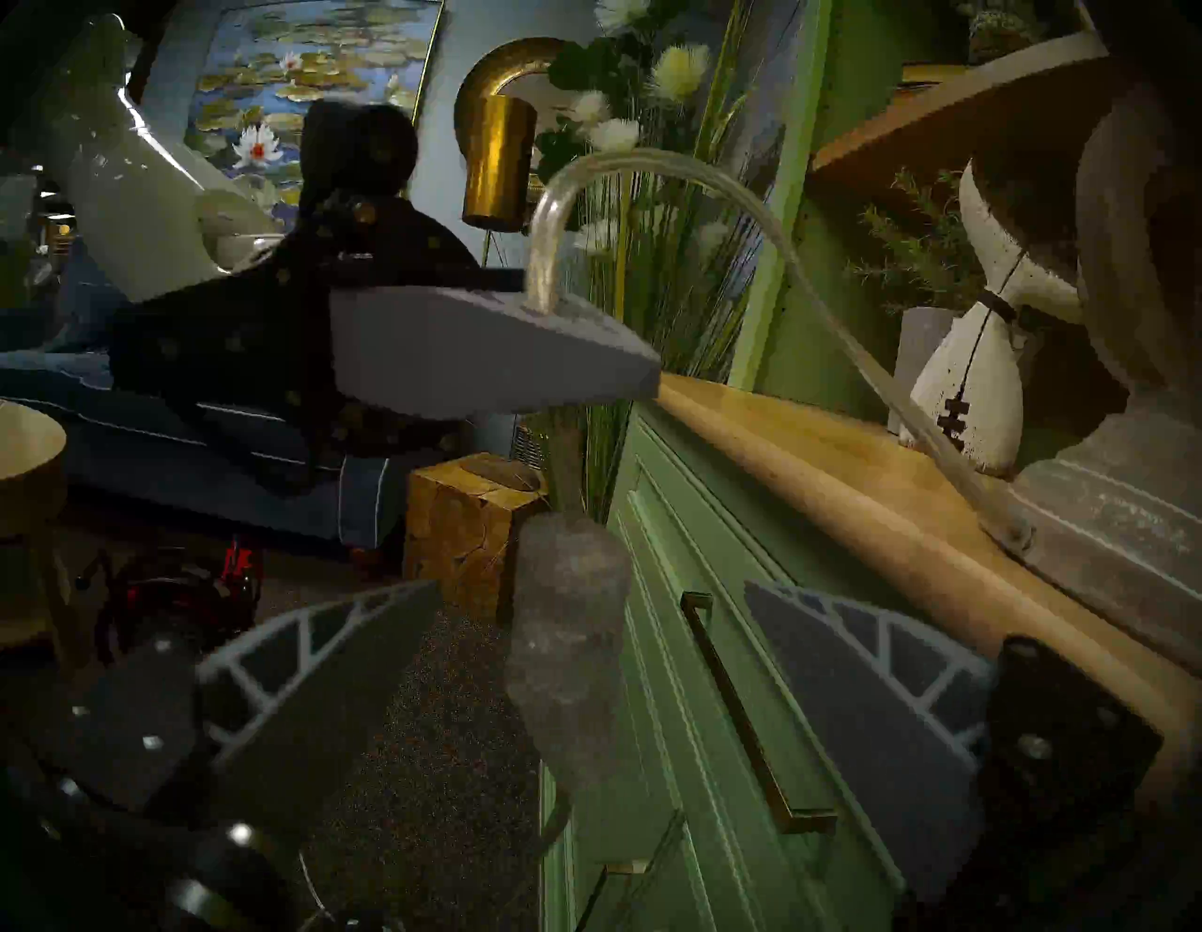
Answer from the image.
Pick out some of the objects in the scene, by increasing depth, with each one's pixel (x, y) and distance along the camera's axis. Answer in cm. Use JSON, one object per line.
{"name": "green drawer cabinet", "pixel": [685, 800], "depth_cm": 26.5}
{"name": "white glossy sculpture", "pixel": [971, 386], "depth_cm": 29.3}
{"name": "potted green plant", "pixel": [928, 273], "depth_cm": 39.5}
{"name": "white flower", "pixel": [679, 71], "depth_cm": 66.8}
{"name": "white flower", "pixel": [612, 135], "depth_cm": 88.6}
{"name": "white flower", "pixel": [712, 234], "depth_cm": 96.6}
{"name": "white flower", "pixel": [597, 237], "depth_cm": 111.2}
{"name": "wooden block stool", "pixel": [466, 516], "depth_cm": 123.3}
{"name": "white flower", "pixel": [590, 108], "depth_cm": 124.1}
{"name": "water lily painting", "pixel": [265, 66], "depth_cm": 162.0}
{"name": "white flower", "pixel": [257, 145], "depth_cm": 173.6}

